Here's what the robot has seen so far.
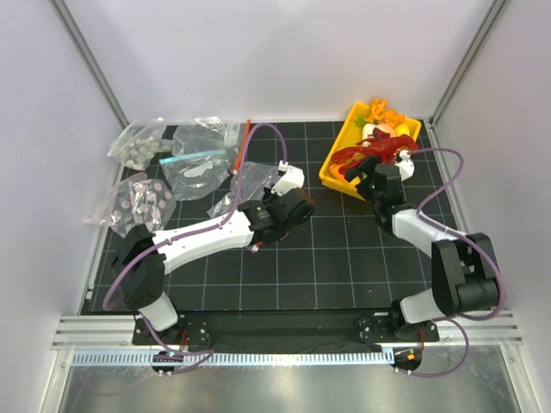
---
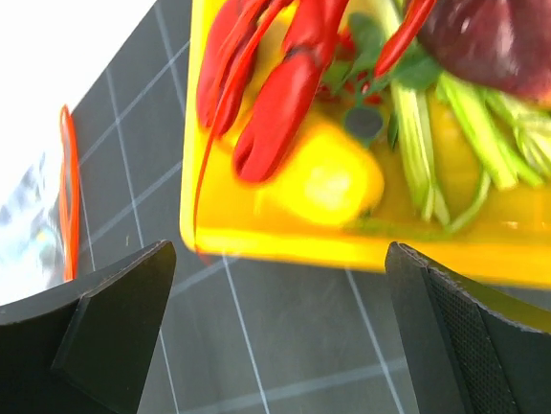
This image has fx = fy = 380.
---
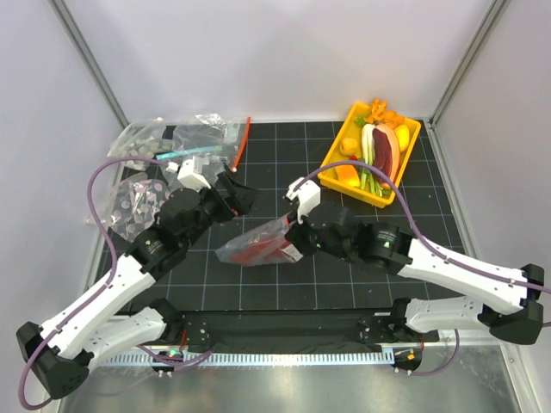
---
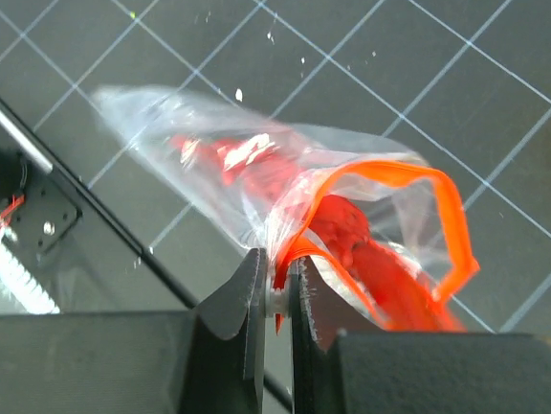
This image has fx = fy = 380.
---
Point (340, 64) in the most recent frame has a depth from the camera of 40.7 centimetres.
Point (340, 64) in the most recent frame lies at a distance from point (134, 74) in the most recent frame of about 23.8 centimetres.
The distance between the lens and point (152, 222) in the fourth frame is 41.4 centimetres.
